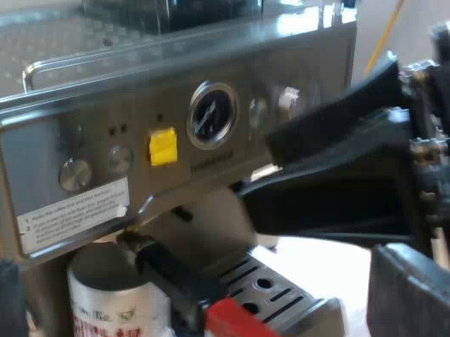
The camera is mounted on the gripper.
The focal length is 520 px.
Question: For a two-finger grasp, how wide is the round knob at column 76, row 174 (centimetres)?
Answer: It's about 2 cm across.

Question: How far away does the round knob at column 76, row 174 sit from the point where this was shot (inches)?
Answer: The camera is 11 in from the round knob at column 76, row 174.

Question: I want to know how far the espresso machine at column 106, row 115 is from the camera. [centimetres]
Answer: Maybe 29 cm.

